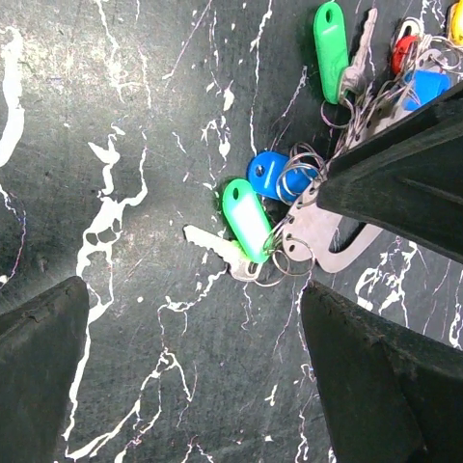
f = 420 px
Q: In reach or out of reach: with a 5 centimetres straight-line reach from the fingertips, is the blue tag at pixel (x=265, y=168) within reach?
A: no
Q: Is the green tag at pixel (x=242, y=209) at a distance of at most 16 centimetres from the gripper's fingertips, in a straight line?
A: yes
